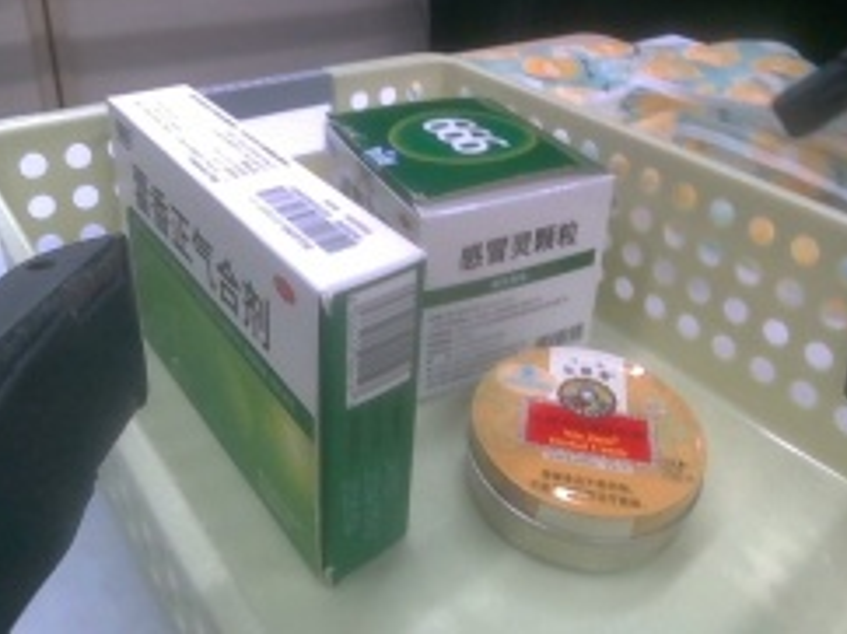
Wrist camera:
Operator: If the tall box at pixel (278, 274) were pushed to the left in the image, would it end up nearer the photo's centre?
Robot: No
Operator: Which image direction, right or left, takes a centred tool toward the tall box at pixel (278, 274)?
Robot: Left
